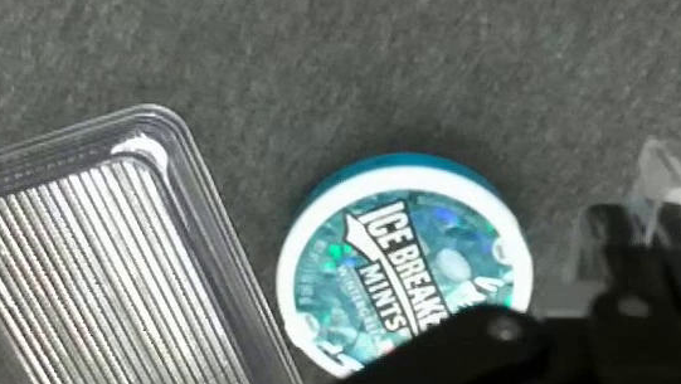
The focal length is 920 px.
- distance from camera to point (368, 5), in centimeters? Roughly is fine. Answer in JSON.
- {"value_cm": 26}
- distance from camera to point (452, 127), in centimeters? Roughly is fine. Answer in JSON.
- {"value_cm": 27}
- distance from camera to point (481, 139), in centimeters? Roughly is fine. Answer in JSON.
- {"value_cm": 28}
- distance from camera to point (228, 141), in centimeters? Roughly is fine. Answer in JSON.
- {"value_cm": 28}
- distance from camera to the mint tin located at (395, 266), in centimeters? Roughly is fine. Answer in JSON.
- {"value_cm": 27}
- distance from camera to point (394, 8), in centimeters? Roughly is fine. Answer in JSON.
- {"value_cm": 26}
